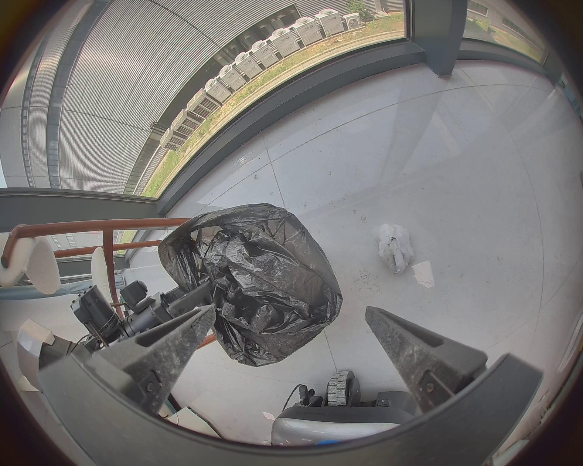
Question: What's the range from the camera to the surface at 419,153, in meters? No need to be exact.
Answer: 0.31 meters

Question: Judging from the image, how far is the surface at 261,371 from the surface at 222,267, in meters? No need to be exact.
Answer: 0.63 meters

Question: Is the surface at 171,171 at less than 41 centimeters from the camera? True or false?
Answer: false

